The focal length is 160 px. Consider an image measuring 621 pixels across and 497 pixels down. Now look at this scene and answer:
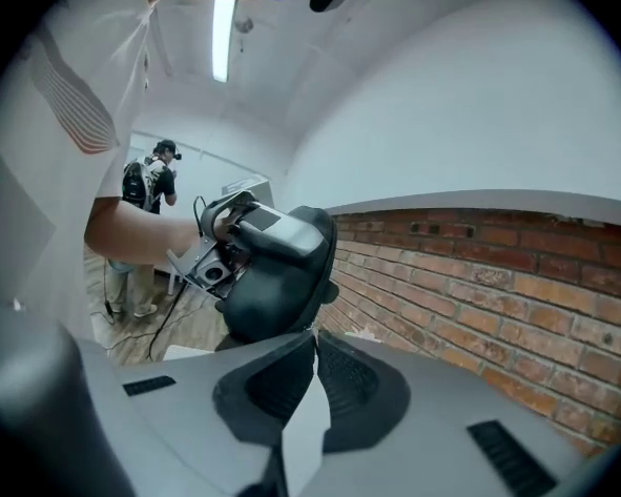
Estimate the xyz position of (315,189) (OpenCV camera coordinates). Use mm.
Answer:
(36, -435, 1131)

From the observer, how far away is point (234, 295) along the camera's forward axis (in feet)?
0.35

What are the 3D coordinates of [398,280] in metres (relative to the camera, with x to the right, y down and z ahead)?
(0.318, 0.114, 0.519)

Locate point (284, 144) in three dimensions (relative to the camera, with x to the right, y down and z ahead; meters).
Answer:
(-0.484, -1.863, 2.552)

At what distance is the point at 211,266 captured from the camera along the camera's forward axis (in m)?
0.14

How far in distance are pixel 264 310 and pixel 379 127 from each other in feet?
3.01

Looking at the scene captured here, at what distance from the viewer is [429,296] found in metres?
0.40

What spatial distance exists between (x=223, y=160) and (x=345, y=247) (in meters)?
2.53

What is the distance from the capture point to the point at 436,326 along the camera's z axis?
351 millimetres

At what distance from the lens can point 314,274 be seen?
11.6 centimetres

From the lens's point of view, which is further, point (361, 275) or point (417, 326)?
point (361, 275)

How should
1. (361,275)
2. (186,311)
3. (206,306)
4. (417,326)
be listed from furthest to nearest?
(206,306) > (186,311) > (361,275) > (417,326)

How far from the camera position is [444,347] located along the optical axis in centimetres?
30.6

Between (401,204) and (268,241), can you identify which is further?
(401,204)

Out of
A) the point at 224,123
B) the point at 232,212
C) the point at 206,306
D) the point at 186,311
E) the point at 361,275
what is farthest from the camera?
the point at 224,123

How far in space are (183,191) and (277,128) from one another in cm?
192.0

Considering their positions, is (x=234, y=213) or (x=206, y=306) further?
(x=206, y=306)

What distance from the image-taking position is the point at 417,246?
491 millimetres

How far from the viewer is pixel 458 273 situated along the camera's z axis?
345 millimetres

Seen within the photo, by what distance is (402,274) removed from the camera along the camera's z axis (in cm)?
51.1

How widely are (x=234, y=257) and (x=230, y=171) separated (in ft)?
9.00

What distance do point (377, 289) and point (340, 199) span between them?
46.7 centimetres

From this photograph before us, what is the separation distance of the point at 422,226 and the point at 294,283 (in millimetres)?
572
